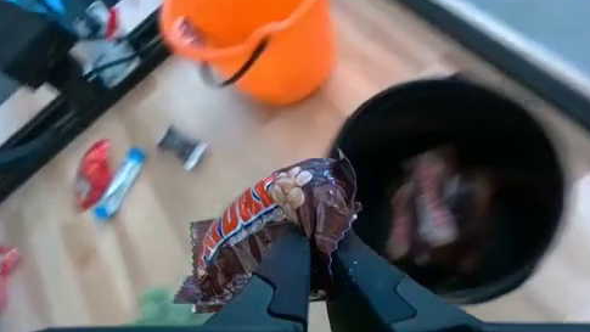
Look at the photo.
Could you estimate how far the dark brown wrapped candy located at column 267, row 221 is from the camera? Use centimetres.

10.9

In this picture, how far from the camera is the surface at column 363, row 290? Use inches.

2.7

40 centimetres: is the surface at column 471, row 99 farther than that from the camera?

no

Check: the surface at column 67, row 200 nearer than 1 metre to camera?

yes

